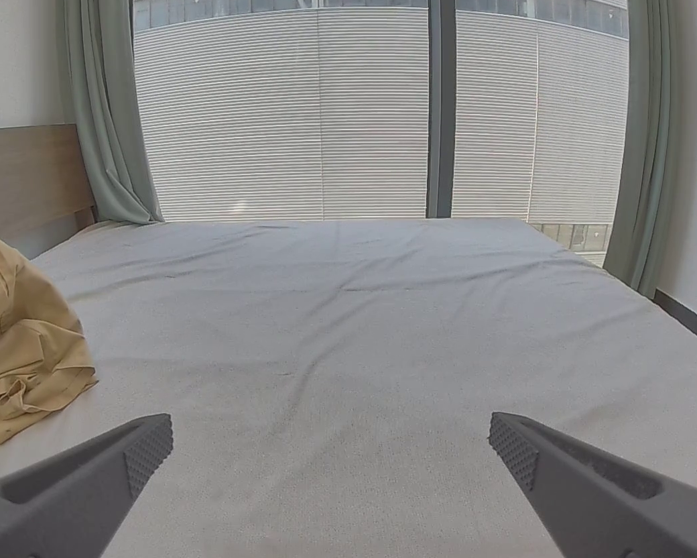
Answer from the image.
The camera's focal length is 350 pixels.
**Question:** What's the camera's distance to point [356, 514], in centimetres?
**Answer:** 32.6

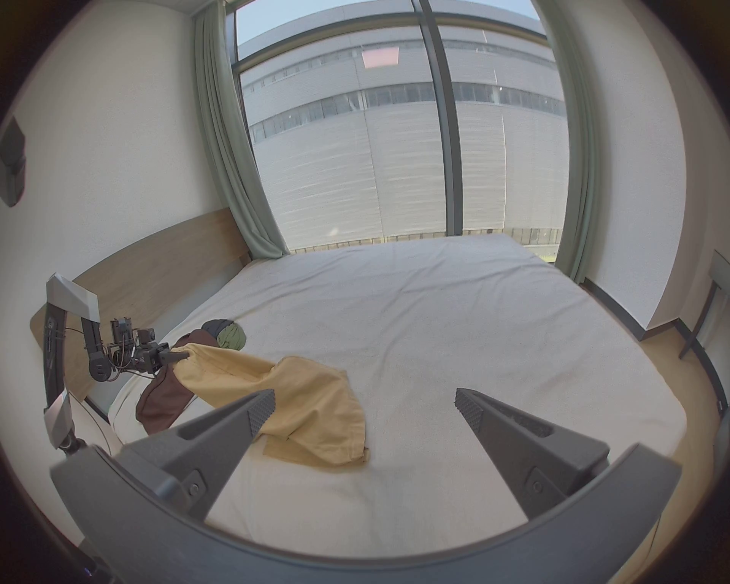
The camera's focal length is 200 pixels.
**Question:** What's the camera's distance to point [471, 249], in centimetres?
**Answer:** 99.9

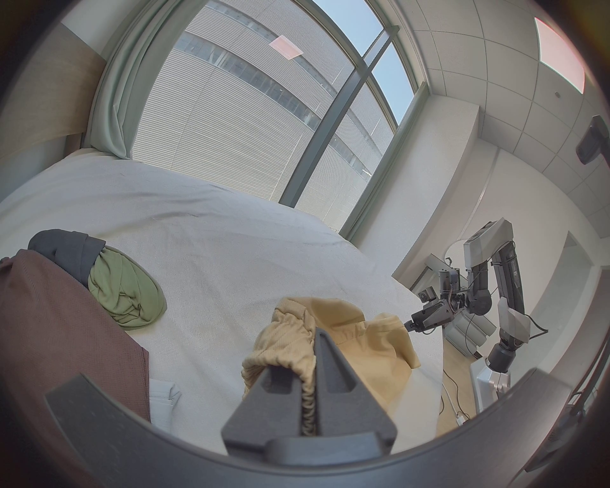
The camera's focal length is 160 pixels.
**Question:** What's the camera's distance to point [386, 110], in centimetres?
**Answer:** 155.4

